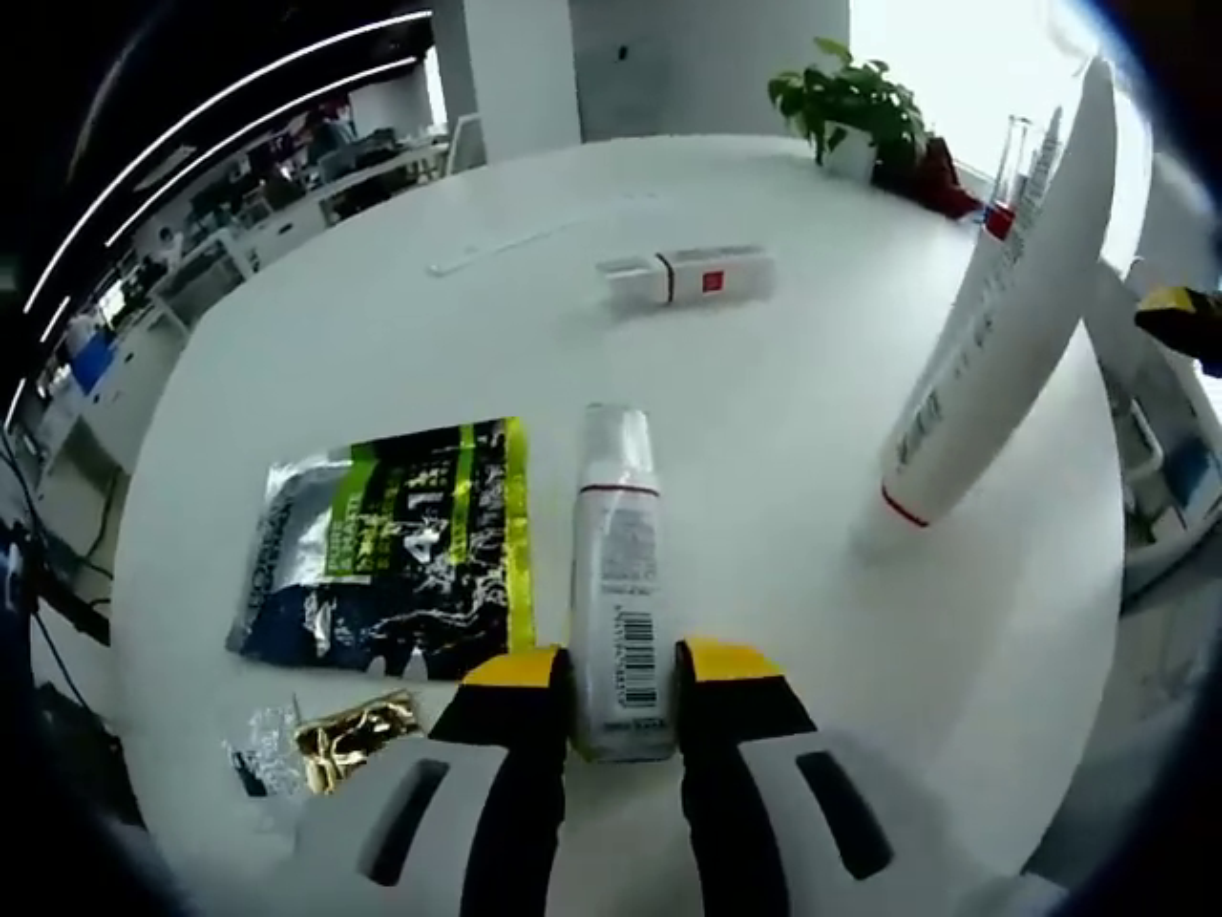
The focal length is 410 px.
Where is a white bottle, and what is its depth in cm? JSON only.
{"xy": [621, 635], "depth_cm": 10.1}
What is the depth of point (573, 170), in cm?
55.9
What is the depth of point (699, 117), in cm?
200.9
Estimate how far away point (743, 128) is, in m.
1.896
